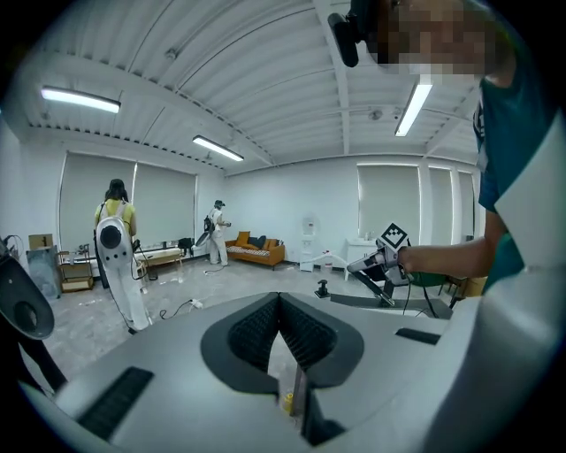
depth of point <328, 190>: 3.127 meters
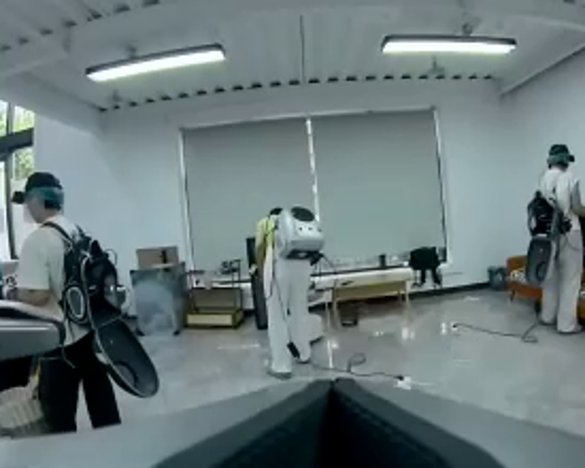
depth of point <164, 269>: 3.728 meters
